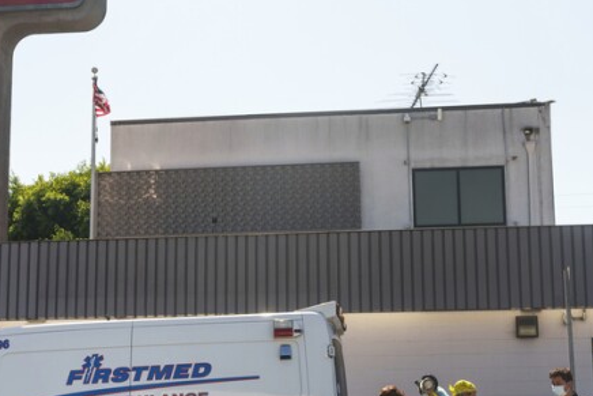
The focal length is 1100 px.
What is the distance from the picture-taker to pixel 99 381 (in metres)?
10.8

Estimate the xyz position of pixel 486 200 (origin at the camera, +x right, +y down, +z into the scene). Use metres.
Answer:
(3.62, 0.06, 21.27)

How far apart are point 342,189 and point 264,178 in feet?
5.00

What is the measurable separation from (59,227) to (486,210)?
30261 millimetres

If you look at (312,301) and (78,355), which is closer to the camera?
(78,355)

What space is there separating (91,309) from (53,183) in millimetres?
33924

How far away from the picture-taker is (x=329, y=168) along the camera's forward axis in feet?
70.1

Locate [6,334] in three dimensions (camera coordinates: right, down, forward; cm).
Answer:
(-294, 138, 1105)

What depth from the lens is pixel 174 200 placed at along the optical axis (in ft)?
70.8

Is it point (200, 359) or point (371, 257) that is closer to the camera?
point (200, 359)

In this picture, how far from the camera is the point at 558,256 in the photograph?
16426 millimetres

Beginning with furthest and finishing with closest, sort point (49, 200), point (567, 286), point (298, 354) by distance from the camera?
point (49, 200) > point (567, 286) > point (298, 354)

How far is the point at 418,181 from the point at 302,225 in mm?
2390

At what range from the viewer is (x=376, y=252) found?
1673 cm

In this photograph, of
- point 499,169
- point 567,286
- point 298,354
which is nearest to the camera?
point 298,354

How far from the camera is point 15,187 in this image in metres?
51.5

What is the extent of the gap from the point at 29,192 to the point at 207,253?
114 ft

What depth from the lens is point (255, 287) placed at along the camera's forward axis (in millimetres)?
16774

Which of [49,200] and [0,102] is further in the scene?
[49,200]

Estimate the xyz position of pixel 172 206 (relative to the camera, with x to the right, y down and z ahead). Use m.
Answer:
(-2.44, 0.16, 21.55)

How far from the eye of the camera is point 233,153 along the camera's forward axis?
2171cm

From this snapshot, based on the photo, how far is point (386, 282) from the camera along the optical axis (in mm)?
16634

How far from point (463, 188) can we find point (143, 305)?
7.34 meters
